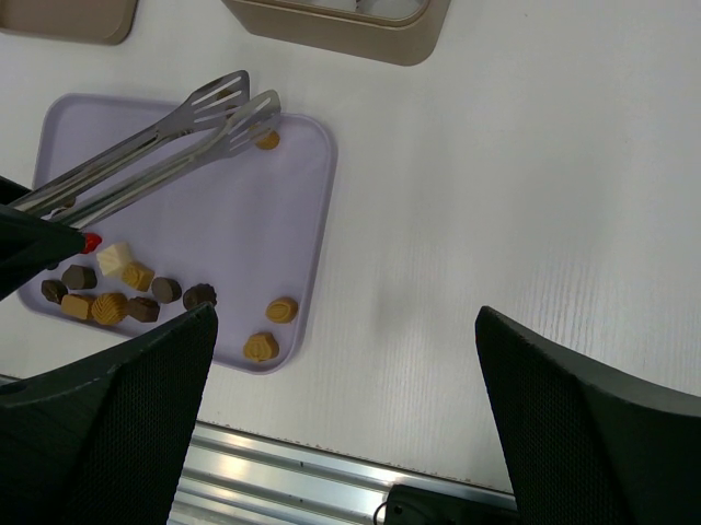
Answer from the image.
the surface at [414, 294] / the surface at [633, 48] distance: 23.9 cm
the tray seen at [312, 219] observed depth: 35.9 cm
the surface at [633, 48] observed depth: 30.6 cm
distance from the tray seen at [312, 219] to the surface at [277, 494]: 23.4 cm
